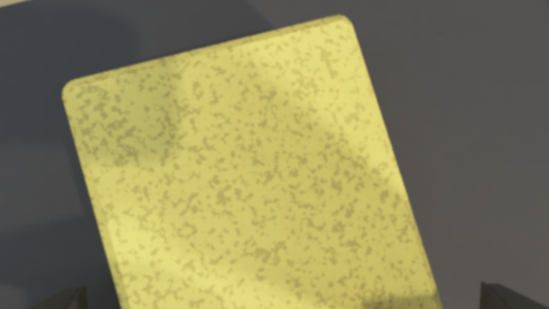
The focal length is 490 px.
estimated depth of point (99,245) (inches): 5.2
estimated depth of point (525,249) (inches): 6.1
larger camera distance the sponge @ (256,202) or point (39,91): point (39,91)
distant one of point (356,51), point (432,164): point (432,164)
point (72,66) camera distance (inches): 5.3
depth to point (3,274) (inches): 5.0
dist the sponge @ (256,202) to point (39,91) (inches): 2.9
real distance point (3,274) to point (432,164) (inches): 4.9
